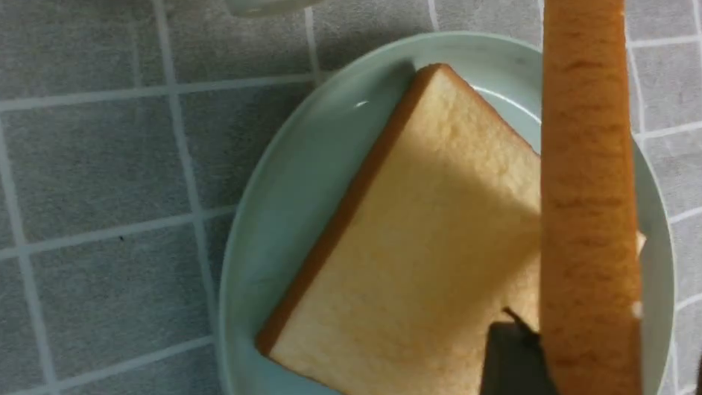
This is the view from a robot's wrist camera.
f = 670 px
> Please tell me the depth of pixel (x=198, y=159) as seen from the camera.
8.2 in.
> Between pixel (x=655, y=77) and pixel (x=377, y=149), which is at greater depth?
Pixel (x=655, y=77).
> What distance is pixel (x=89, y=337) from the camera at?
7.7 in.
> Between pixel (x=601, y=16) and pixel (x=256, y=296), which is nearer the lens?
Pixel (x=601, y=16).
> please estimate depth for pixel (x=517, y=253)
8.8 in.
